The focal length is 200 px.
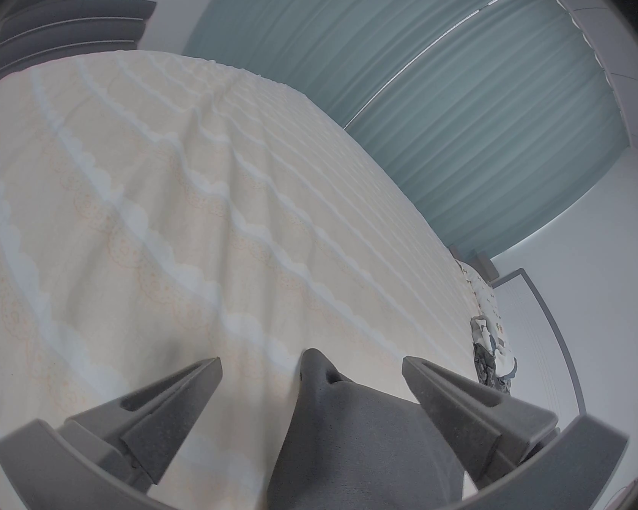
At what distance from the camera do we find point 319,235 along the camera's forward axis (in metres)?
0.231

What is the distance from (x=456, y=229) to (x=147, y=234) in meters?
1.900

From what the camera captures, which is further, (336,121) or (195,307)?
(336,121)

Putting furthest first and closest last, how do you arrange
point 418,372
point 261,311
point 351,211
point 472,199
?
point 472,199 > point 351,211 > point 261,311 > point 418,372

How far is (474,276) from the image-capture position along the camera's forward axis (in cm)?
114.5

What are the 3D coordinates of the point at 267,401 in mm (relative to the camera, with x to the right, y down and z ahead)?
(-29, 86, 96)

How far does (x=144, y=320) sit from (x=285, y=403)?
9.5 centimetres

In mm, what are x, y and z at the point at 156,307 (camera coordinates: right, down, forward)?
(-86, 27, 83)

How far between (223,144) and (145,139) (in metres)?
0.087

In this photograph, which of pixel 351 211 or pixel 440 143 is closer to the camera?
pixel 351 211

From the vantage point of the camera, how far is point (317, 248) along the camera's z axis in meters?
0.215

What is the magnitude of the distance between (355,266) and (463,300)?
81.2 cm

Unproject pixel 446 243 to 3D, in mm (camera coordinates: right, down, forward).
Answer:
(1132, -109, 1589)

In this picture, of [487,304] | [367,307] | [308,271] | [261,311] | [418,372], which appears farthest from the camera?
[487,304]

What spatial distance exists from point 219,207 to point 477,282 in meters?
1.496

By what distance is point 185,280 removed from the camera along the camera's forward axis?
102mm

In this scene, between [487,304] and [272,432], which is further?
[487,304]

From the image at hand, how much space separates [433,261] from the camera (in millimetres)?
649

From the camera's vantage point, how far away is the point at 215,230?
13.5 centimetres

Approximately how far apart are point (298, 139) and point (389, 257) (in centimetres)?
30.2

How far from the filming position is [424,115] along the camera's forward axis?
1089 millimetres

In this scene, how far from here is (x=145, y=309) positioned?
3.10 inches

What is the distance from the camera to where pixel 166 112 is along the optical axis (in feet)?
0.515
